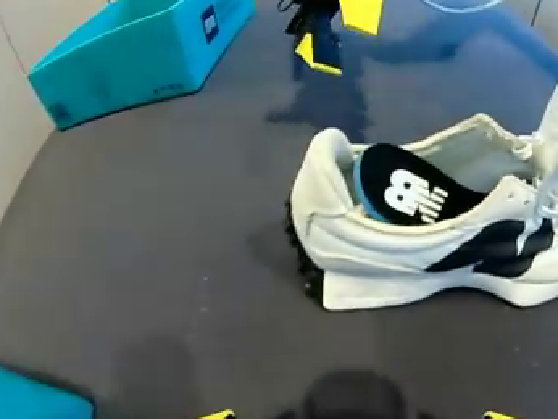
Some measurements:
**Distance of the shoe seen at 445,224 from camera < 11 centimetres? (Y/N)**
N

**Distance of pixel 516,310 from camera < 10 centimetres? (Y/N)**
N

**Distance of pixel 462,240 from camera < 30 centimetres? (Y/N)**
Y

**Distance of pixel 234,173 from camera < 82 centimetres? (Y/N)**
Y

